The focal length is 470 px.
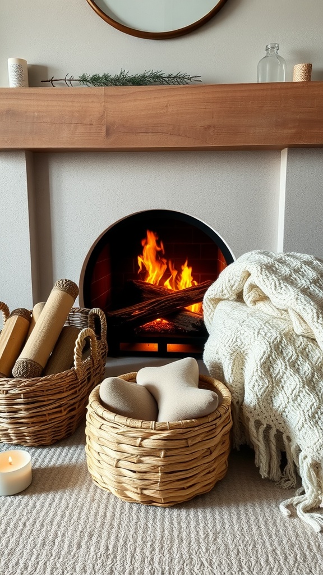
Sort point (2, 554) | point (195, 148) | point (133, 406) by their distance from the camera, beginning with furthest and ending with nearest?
point (195, 148) → point (133, 406) → point (2, 554)

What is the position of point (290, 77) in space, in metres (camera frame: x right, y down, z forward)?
(0.51, -0.83, 1.85)

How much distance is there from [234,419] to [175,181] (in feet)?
3.47

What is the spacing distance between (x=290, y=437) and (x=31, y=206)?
1.41 metres

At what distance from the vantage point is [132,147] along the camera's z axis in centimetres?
182

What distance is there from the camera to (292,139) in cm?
174

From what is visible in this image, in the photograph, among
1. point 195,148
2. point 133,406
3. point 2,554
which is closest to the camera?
point 2,554

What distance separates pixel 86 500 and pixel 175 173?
51.5 inches

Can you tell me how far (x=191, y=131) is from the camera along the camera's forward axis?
1778 millimetres

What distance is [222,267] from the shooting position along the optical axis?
217 centimetres

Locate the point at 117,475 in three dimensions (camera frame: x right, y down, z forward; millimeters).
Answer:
(-104, 444, 1102)

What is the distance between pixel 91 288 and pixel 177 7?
121 cm

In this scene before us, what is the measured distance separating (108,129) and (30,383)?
1035mm

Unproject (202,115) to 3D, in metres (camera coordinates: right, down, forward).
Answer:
(0.16, -0.65, 1.76)

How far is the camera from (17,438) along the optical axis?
1.36 m

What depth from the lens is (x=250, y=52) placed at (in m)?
1.85

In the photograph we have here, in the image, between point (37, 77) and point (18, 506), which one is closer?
point (18, 506)

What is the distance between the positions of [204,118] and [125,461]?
4.17 feet

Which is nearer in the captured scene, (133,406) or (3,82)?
(133,406)

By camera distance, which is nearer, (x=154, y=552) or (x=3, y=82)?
(x=154, y=552)

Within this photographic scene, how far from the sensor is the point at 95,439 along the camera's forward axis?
113cm

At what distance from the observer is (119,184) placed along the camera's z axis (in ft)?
6.49

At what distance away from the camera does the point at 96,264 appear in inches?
84.4
